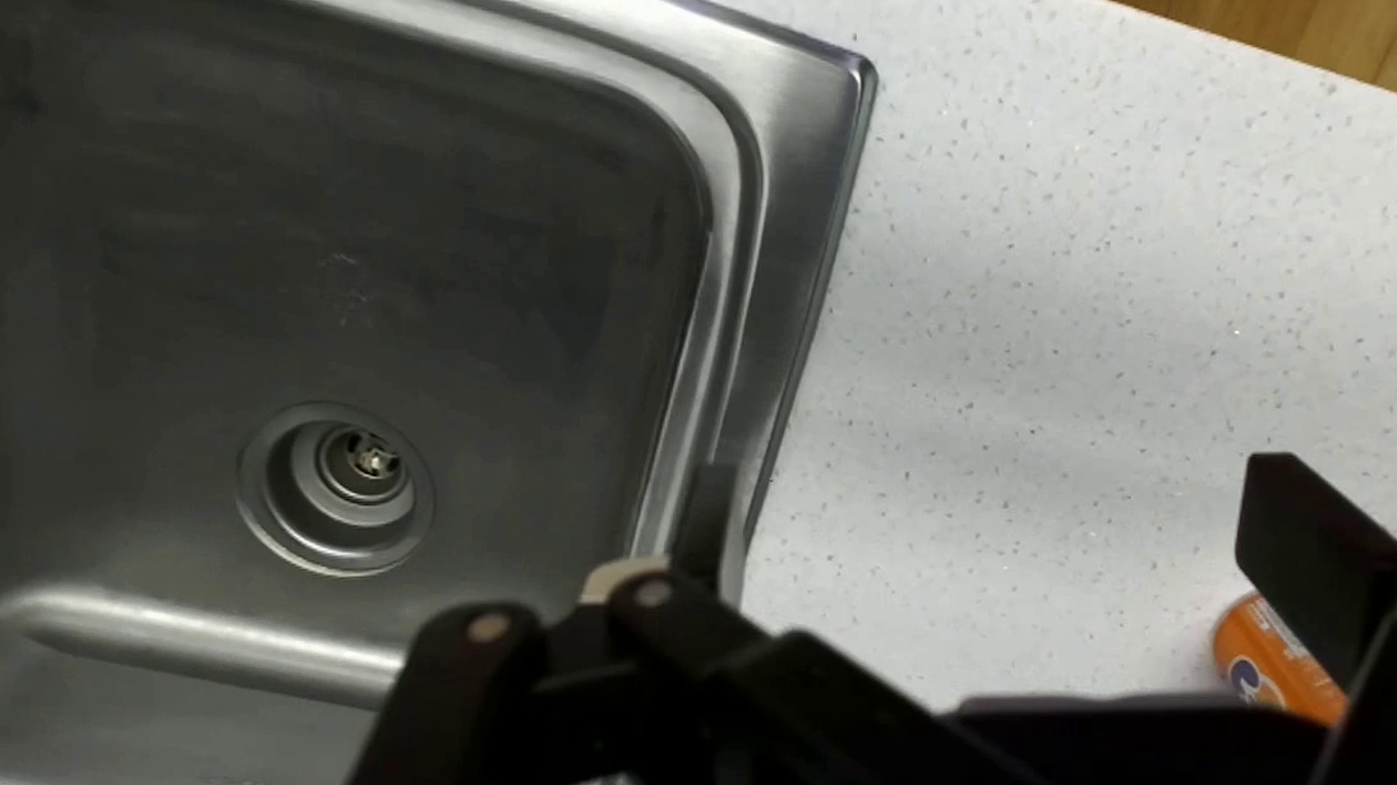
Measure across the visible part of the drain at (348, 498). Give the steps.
Physical span ≈ 11.0 cm
Edge pixels: (251, 442), (419, 539)
Span in pixels = √((419 − 251)² + (539 − 442)²) = 194 px
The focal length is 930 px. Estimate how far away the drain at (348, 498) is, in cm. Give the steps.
Distance from the camera = focal length × physical span ÷ span in pixels = 930 × 11.0 ÷ 194 = 52.7 cm
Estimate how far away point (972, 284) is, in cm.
37.9
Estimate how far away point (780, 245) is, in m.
0.368
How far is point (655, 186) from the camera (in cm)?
47.7
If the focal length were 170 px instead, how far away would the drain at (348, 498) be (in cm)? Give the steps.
Distance from the camera = focal length × physical span ÷ span in pixels = 170 × 11.0 ÷ 194 = 9.6 cm
